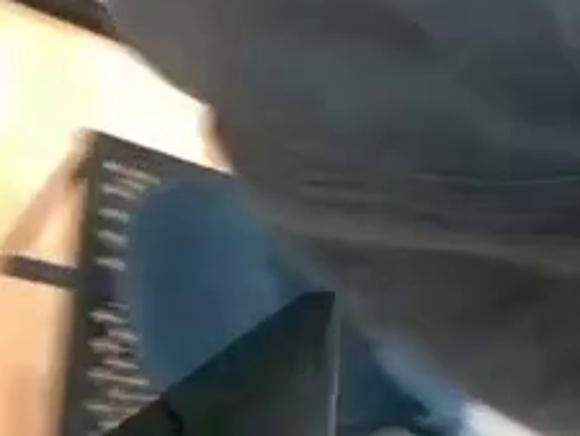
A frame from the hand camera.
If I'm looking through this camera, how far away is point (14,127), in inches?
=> 26.4 in.
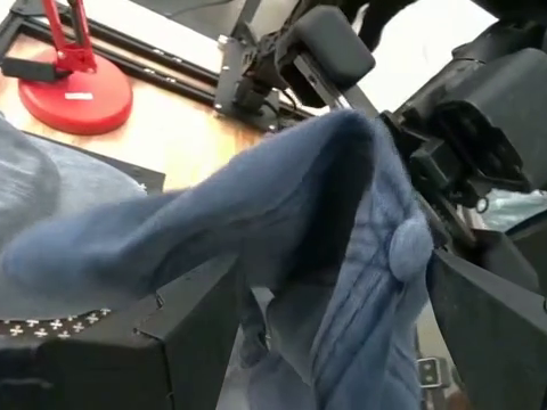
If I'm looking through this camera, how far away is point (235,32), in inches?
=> 31.8 in.
